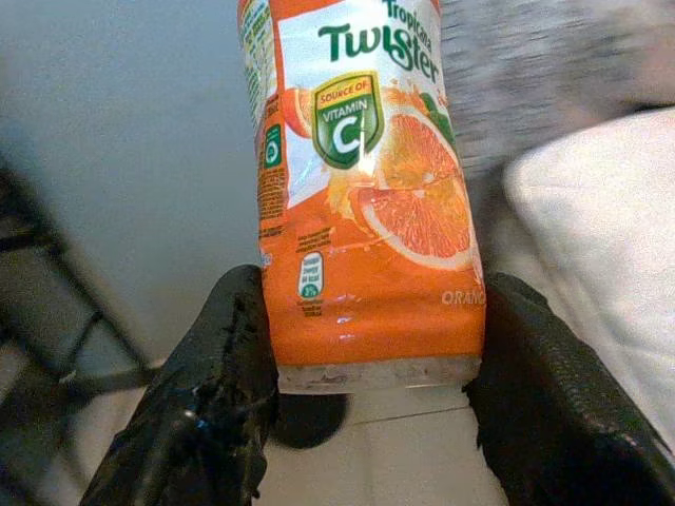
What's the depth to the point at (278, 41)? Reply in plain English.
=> 95 millimeters or so.
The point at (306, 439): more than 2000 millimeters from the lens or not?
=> nope
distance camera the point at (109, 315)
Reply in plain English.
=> 873 millimeters.
